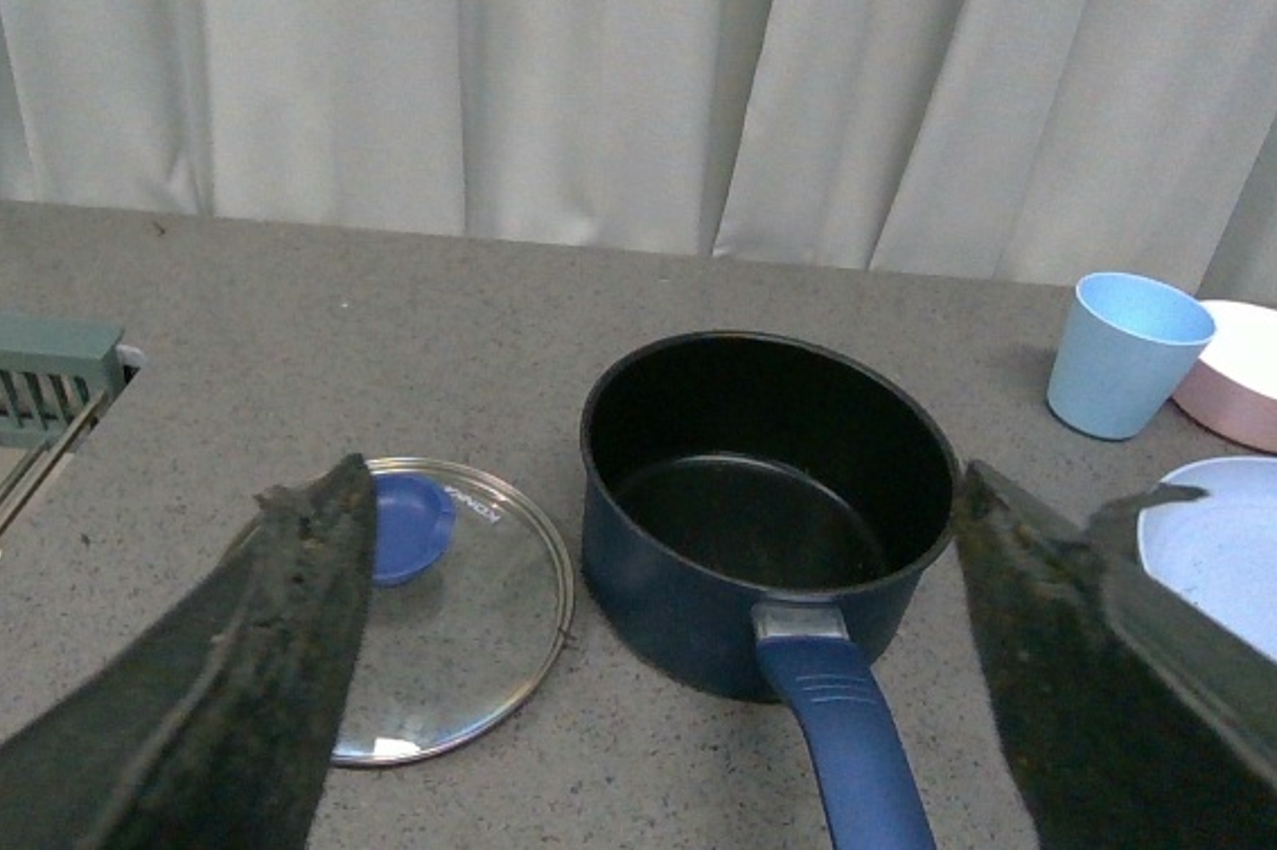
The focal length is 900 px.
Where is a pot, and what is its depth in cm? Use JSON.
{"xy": [772, 488], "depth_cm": 49.1}
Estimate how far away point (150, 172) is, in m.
0.709
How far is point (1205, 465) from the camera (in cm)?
49.3
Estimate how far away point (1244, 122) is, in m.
0.634
